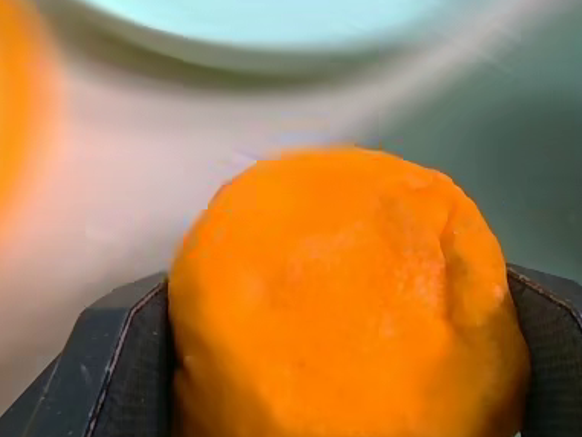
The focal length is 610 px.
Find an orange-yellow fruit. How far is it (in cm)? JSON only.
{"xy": [350, 385], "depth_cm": 7.9}
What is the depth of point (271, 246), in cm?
8.8
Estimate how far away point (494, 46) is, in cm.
21.6
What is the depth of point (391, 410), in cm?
7.8
